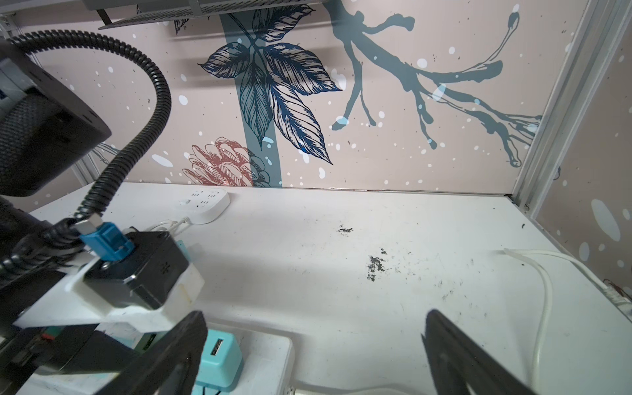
### Determine the vertical component, in the gripper camera image, of the teal plug at <222, 358>'s offset from the gripper's pointing line. Give it in centimetres.
down by 10.4

### how far is the white power strip at <202, 204> away from the gripper tips
Give it in centimetres.
44.2

### Tool tip moves 2 centimetres along its heading. Still short of the teal plug at <222, 358> afterwards? (yes/no)
yes

### how much to nudge the hand left or right for the teal plug at <222, 358>
Give it in centimetres.
left by 7.3

